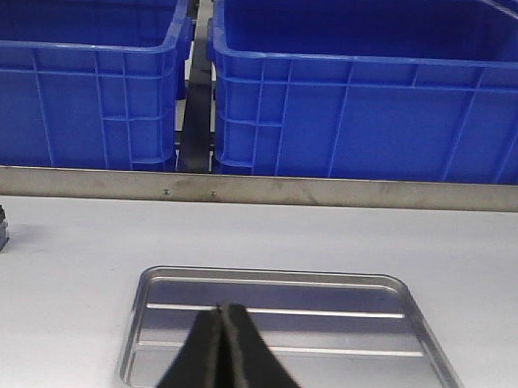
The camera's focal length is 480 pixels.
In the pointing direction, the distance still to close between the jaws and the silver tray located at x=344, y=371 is 19 centimeters.
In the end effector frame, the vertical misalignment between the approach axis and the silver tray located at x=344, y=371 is 16 centimeters down.
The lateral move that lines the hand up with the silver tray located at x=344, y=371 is 9 centimeters to the right.
